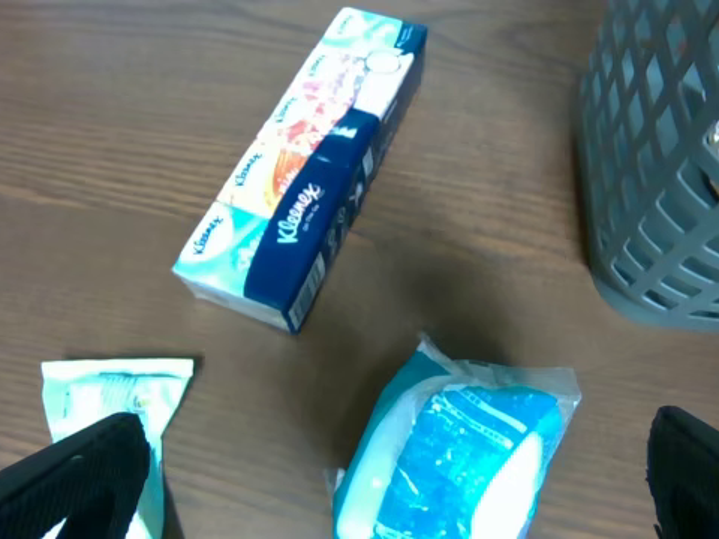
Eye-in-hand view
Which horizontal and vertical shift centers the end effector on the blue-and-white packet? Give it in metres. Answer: right 0.040 meters, down 0.116 meters
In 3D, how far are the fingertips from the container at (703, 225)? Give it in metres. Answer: 0.195 meters
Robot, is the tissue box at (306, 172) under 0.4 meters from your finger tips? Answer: yes
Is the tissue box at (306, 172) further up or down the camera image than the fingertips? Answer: up
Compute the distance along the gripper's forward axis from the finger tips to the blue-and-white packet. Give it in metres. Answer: 0.105 meters
